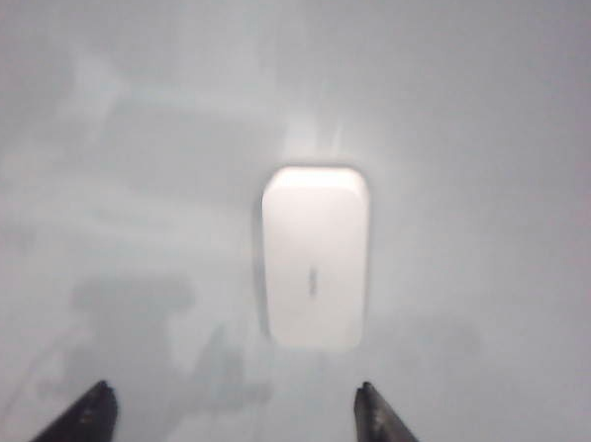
How much do the fingers need to go left or right to get in line with the eraser @ (x=315, y=257)? Reply in plain English.
Laterally, the eraser @ (x=315, y=257) lies away from the gripper tips by 1.1 inches right.
remaining end effector advance to the eraser @ (x=315, y=257)? Reply in plain English.
Along the gripper's pointing direction, the eraser @ (x=315, y=257) lies ahead of the fingertips by 6.3 inches.
